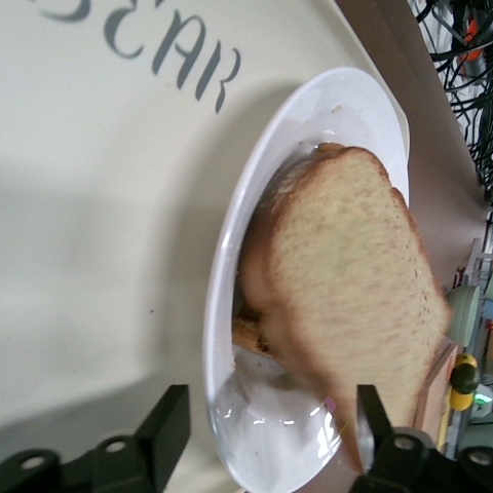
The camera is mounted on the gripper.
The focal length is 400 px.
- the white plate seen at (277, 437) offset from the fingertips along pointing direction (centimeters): 4.5
